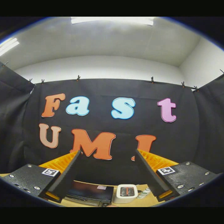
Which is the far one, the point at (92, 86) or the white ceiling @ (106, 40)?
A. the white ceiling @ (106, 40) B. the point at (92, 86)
A. the white ceiling @ (106, 40)
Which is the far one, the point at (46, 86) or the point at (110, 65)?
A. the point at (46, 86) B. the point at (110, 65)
B. the point at (110, 65)
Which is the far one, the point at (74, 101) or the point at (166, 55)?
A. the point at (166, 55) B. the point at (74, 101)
A. the point at (166, 55)
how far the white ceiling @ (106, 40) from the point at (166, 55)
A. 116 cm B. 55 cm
A. 116 cm
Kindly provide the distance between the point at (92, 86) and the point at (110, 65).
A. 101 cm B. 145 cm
A. 101 cm
